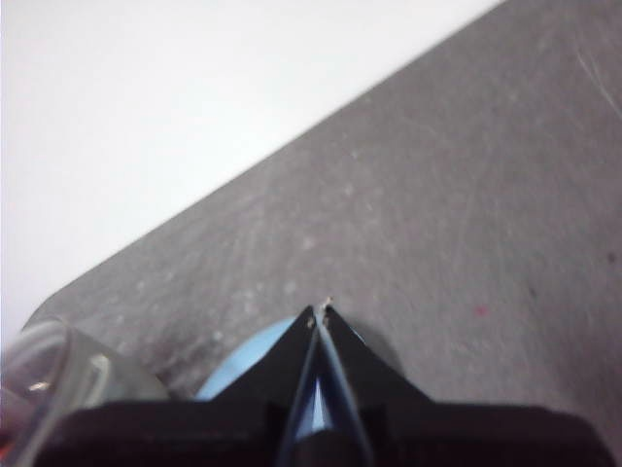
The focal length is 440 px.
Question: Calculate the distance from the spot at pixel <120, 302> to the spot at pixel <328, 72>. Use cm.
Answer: 52 centimeters

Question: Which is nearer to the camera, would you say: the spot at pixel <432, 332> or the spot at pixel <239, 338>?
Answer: The spot at pixel <432, 332>

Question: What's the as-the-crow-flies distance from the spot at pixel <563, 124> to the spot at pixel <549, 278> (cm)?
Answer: 17 centimeters

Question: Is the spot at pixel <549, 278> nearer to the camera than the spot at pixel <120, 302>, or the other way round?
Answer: The spot at pixel <549, 278>

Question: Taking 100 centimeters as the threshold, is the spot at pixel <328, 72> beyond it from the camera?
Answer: Nope

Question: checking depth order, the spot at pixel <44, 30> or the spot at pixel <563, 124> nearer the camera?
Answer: The spot at pixel <563, 124>

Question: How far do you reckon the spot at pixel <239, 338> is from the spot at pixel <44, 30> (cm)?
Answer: 60 centimeters

